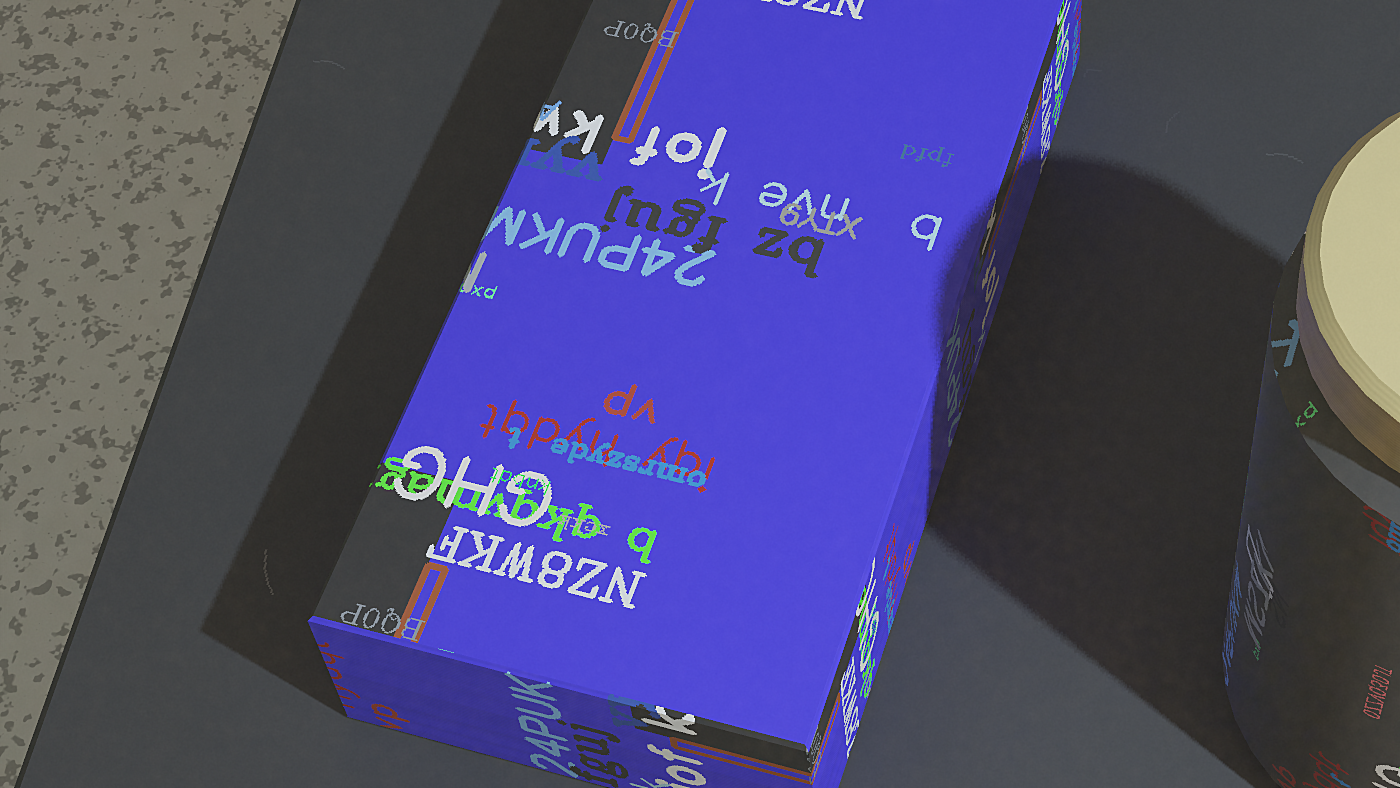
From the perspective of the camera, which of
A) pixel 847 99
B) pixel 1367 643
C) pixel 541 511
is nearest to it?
pixel 1367 643

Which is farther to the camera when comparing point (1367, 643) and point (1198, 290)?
point (1198, 290)

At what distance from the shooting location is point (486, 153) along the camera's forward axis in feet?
1.833

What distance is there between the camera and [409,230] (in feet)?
1.802

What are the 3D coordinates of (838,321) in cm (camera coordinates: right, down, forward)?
(2.4, -1.3, 48.3)

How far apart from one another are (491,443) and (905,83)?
106 millimetres

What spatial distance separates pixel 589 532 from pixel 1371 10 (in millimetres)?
208

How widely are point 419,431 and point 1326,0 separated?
8.41 inches

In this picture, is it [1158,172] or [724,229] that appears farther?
[1158,172]

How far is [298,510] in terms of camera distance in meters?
0.515

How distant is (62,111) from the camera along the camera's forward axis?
156.3cm

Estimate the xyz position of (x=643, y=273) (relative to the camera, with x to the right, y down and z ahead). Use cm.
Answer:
(-1.0, -2.2, 49.3)

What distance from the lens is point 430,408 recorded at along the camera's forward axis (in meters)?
0.481

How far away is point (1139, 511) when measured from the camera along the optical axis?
1.639 feet

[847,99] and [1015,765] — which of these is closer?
[1015,765]

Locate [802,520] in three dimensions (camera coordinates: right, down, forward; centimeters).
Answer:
(1.7, 2.1, 46.2)

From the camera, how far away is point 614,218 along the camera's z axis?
19.69 inches

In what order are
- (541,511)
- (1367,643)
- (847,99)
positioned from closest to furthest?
(1367,643)
(541,511)
(847,99)

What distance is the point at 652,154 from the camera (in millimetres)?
507

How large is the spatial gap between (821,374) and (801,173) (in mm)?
44

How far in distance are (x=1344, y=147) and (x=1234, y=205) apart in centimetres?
2.6

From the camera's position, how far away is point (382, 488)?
0.472 m

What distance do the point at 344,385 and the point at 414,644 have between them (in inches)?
3.50
